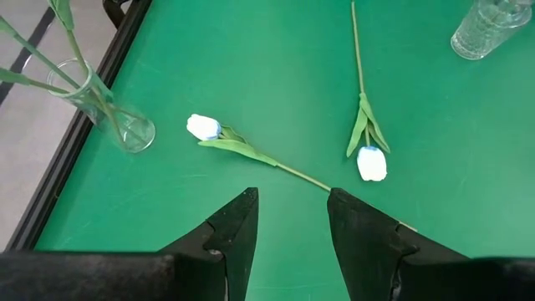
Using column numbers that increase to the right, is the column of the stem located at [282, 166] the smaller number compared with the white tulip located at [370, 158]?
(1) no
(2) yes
2
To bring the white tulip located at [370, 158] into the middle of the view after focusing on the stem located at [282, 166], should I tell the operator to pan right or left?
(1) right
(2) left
1
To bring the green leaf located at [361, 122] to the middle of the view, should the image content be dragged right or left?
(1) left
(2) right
1
